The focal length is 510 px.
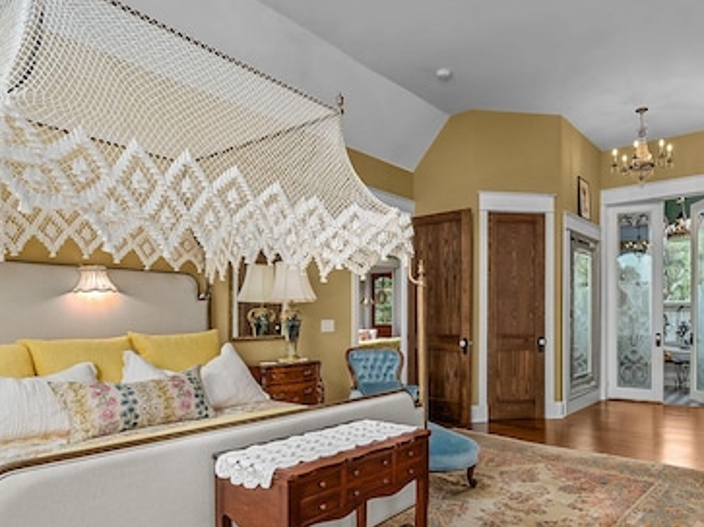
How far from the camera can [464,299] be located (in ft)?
18.9

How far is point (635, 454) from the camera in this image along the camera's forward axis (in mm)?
4096

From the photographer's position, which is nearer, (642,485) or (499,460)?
(642,485)

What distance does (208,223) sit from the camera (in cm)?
243

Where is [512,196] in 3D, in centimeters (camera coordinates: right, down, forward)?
(191, -77, 590)

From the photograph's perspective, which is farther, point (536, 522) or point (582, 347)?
point (582, 347)

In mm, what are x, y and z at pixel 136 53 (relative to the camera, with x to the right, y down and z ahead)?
(-859, -847, 2329)

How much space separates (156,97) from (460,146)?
14.1 feet

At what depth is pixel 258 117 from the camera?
275 centimetres

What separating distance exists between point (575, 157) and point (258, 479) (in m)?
5.94

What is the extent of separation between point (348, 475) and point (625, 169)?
5.77 meters

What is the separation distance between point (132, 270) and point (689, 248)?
22.2ft

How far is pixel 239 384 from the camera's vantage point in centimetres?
356

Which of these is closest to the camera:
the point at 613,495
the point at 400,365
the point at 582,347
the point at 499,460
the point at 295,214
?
the point at 295,214

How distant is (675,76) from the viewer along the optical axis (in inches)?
193

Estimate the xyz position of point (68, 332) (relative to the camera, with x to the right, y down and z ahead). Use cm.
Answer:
(-181, 47, 356)

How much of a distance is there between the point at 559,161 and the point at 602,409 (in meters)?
3.18

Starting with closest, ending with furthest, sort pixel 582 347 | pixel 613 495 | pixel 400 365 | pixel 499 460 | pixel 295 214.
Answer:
1. pixel 295 214
2. pixel 613 495
3. pixel 499 460
4. pixel 400 365
5. pixel 582 347

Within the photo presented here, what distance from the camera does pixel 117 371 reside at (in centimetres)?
342

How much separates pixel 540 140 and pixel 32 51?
17.3ft

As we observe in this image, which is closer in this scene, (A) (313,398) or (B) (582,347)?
(A) (313,398)

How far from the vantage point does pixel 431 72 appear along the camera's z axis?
508 centimetres

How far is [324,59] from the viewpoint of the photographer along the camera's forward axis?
460cm
